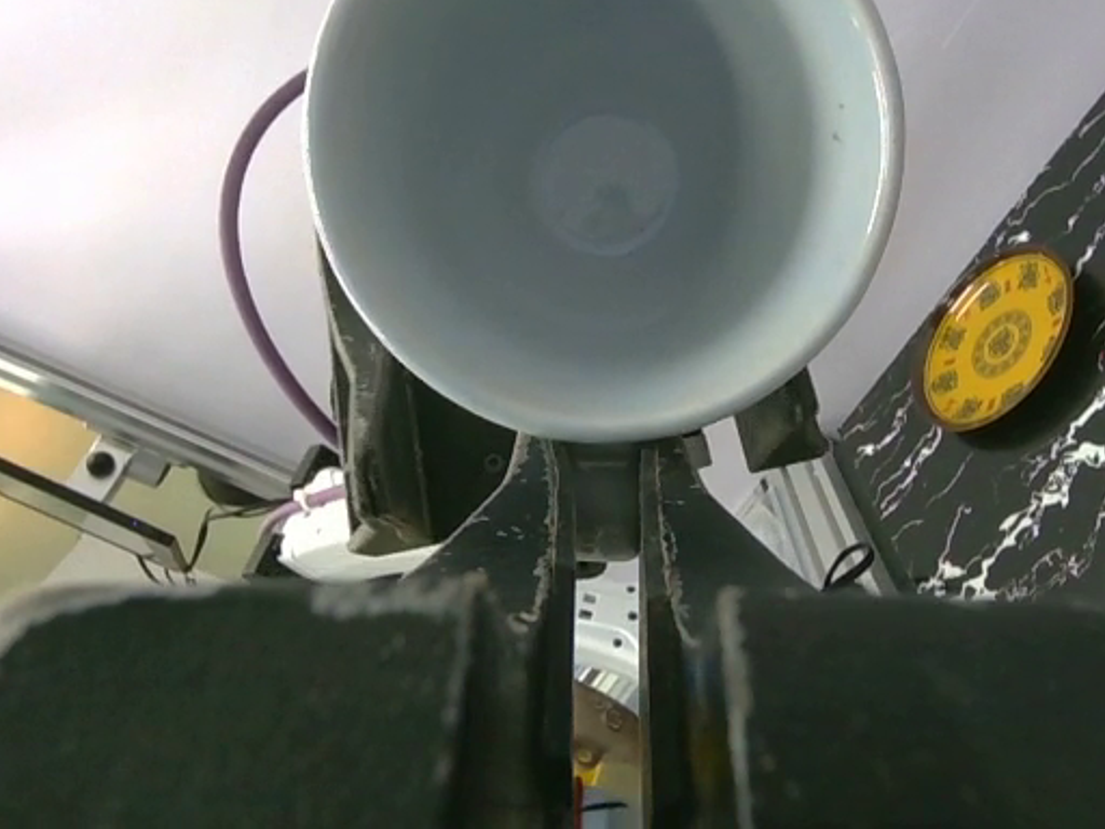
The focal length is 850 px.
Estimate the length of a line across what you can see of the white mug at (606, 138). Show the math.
Actual size: about 8.3 cm
Edges: (305, 138), (901, 138)
Size in pixels = 901 - 305 = 596 px
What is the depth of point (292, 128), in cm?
69.4
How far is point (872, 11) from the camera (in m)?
0.118
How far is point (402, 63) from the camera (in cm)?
12.7
